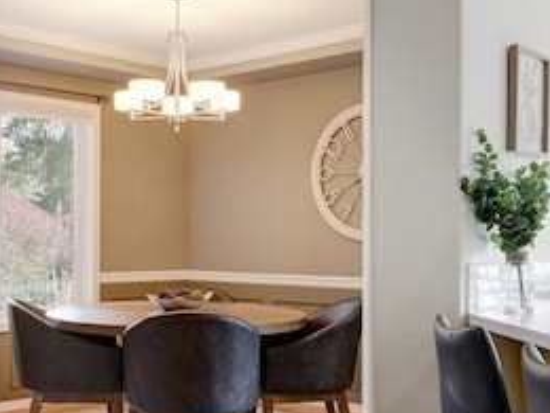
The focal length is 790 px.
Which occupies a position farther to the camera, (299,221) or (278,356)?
(299,221)

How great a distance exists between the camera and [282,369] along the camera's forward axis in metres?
3.91

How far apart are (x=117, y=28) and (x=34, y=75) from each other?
76 centimetres

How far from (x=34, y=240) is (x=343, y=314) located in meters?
2.47

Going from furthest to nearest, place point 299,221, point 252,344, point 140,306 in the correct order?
point 299,221
point 140,306
point 252,344

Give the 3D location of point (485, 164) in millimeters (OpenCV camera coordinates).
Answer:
(650, -129, 2599)

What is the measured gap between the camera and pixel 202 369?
3.30 m

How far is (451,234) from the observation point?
101 inches

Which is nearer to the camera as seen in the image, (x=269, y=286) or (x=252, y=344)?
(x=252, y=344)

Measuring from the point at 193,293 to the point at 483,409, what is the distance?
2.67 metres

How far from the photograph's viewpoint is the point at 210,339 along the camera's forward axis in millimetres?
3304

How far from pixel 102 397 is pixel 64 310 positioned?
0.60 meters

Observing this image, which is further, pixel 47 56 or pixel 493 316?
pixel 47 56

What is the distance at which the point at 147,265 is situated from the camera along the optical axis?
20.2 feet

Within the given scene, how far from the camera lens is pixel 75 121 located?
18.8 ft

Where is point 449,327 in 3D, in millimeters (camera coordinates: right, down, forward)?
(442, 312, 2099)

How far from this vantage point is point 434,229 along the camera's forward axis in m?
2.55

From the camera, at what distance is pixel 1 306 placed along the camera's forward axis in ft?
17.3

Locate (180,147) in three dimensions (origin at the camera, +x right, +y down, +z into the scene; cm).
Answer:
(-78, -48, 645)

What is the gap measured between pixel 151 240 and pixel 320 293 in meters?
1.45

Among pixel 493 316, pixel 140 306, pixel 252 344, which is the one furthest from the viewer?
pixel 140 306

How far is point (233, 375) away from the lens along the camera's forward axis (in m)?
3.36

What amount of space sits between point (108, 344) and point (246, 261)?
244 cm
